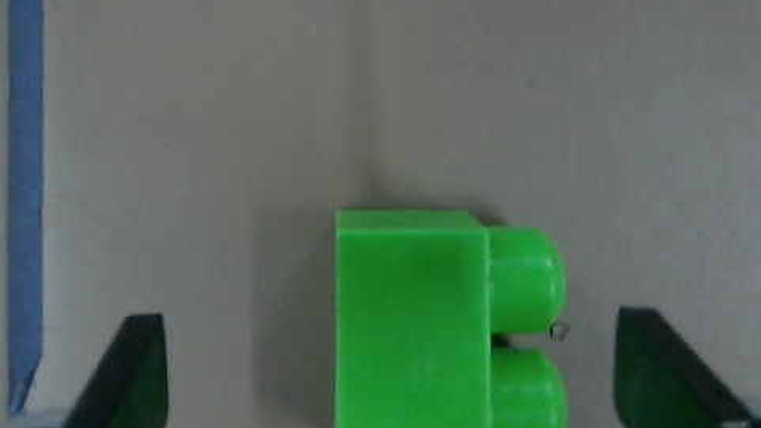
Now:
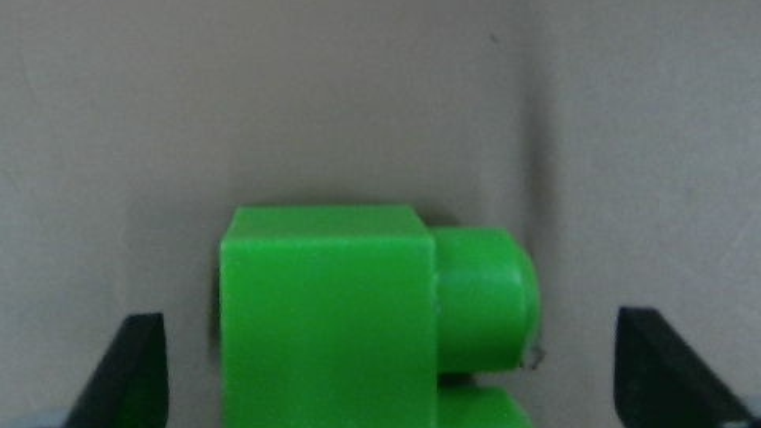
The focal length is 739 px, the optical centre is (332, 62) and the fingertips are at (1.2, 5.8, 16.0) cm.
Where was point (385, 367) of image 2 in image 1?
[453, 327]
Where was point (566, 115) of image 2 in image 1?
[585, 143]
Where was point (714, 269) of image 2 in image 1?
[701, 263]
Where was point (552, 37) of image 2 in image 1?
[574, 83]
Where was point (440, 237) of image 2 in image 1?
[493, 232]
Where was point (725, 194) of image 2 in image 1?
[709, 206]
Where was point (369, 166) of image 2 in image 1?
[437, 179]
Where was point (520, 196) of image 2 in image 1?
[551, 203]
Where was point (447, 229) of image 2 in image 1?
[497, 227]
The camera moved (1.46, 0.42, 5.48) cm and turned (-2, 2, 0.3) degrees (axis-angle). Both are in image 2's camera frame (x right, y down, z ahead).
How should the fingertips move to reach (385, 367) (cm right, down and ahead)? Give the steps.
Same point in image 1: (453, 327)
Lens distortion: small
With the camera's turn undone = (453, 327) rotated by (2, -2, -0.3) degrees = (427, 296)
Disparity in y = 296 - 367 = -71 px
Pixels from centre = 296 - 62 = 234 px
Depth = (focal length * move down - pixels from centre * move ahead) / disparity = (739 * 0.42 - 234 * 5.48) / (-71) = (310.38 - 1282.32) / (-71) = -971.94 / (-71) = 13.7 cm
Right of the camera = (x - centre x) * depth / focal length = (385 - 332) * 13.7 / 739 = 1.0 cm
Down from the camera = (y - centre y) * depth / focal length = (367 - 62) * 13.7 / 739 = 5.7 cm
Offset = (right, down, depth) - fingertips = (1.0, 5.7, 13.7) - (1.2, 5.8, 16.0) = (-0.2, -0.1, -2.3) cm
Between the fingers? yes
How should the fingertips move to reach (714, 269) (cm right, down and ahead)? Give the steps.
Same point in image 1: (701, 263)
Lens distortion: small
With the camera's turn undone = (701, 263) rotated by (2, -2, -0.3) degrees = (667, 231)
Disparity in x = 667 - 714 = -47 px
Pixels from centre = 667 - 332 = 335 px
Depth = (focal length * move right - pixels from centre * move ahead) / disparity = (739 * 1.46 - 335 * 5.48) / (-47) = (1078.94 - 1835.8) / (-47) = -756.86 / (-47) = 16.1 cm
Right of the camera = (x - centre x) * depth / focal length = (714 - 332) * 16.1 / 739 = 8.3 cm
Down from the camera = (y - centre y) * depth / focal length = (269 - 62) * 16.1 / 739 = 4.5 cm
Offset = (right, down, depth) - fingertips = (8.3, 4.5, 16.1) - (1.2, 5.8, 16.0) = (7.1, -1.3, 0.1) cm
Between the fingers? no
